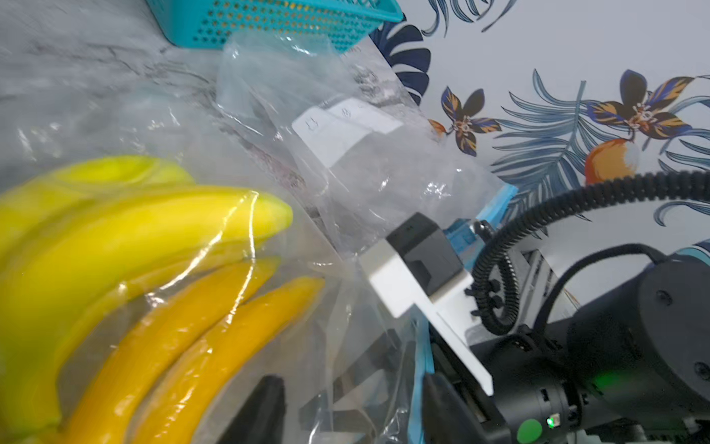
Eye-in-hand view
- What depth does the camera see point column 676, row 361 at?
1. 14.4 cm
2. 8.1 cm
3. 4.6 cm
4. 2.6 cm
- 1.
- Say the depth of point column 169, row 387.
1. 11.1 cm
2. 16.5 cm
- 2.
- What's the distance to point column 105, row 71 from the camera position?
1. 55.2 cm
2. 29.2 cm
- 2.
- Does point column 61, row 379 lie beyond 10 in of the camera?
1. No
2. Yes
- 1.
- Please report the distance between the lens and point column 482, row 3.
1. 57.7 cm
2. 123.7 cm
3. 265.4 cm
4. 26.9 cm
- 1.
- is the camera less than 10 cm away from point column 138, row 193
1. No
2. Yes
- 1.
